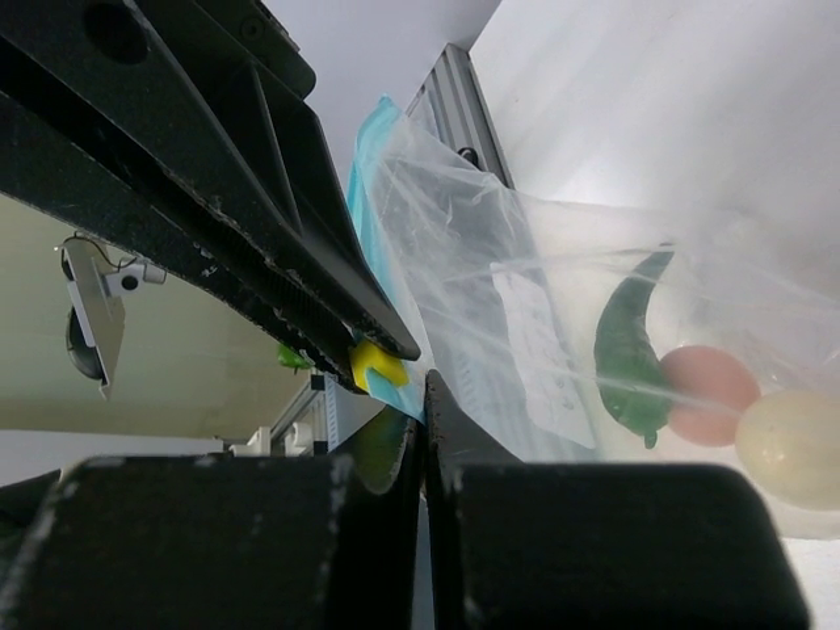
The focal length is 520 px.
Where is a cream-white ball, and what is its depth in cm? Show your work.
Pixel: (794, 449)
Opposite edges: (787, 390), (787, 503)
Span in the image = 503 - 390 = 113 px
Real span ~ 6.2 cm
Depth = focal length * real span / span in the image = 520 * 6.2 / 113 = 28.5 cm
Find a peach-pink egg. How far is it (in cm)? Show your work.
Pixel: (710, 394)
Opposite edges: (706, 346), (720, 446)
Span in the image = sqrt((720 - 706)**2 + (446 - 346)**2) = 101 px
Real span ~ 6.5 cm
Depth = focal length * real span / span in the image = 520 * 6.5 / 101 = 33.5 cm
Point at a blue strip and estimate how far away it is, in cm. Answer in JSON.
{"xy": [402, 397], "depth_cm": 11.8}
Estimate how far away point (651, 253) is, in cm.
38.3
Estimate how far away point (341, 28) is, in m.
0.672
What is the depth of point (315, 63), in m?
0.708
